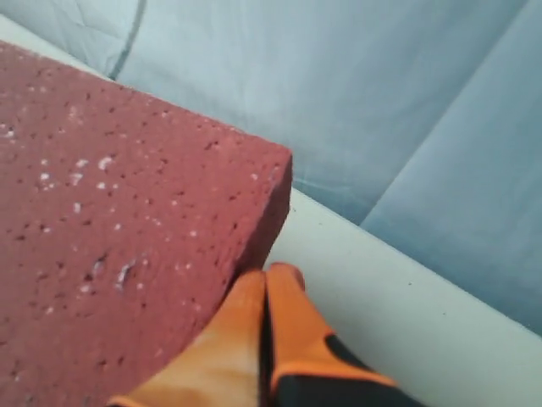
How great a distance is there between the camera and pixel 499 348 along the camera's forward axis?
0.743ft

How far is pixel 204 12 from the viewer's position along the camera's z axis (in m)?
0.301

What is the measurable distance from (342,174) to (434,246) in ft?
0.251

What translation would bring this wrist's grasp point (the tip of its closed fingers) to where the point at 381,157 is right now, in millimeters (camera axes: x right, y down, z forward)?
(75, -51, 160)

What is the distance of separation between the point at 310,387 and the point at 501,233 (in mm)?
238

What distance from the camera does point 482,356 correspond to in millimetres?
223

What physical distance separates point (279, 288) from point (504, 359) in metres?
0.187

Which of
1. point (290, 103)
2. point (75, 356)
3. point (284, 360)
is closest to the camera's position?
point (284, 360)

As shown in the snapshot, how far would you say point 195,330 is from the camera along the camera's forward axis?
99 mm

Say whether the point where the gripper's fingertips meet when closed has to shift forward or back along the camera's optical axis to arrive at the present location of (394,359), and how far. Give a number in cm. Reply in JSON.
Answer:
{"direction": "forward", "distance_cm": 9.7}

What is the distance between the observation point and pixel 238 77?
0.306m

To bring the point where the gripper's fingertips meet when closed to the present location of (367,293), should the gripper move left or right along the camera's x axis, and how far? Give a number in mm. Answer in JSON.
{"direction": "right", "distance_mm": 54}

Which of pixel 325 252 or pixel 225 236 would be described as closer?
pixel 225 236

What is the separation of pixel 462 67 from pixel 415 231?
106 millimetres

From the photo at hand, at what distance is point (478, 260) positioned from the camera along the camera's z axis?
26.7cm

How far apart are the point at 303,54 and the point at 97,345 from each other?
0.753 feet

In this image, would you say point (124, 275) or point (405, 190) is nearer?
point (124, 275)

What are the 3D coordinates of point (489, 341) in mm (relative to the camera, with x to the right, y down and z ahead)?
(118, 84, 227)

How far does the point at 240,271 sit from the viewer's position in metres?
0.108

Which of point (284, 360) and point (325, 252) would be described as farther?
point (325, 252)

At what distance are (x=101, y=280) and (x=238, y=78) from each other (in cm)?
22.8

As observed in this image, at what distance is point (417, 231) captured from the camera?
0.279 m

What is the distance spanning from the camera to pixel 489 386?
8.52 inches

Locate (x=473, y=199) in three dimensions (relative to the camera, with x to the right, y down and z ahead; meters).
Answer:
(0.127, 0.009, 0.262)

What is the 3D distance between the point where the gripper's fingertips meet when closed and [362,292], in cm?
12.6

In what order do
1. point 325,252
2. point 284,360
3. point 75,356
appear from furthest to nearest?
point 325,252
point 75,356
point 284,360

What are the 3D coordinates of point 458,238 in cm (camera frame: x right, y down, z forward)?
(12.1, 3.4, 26.9)
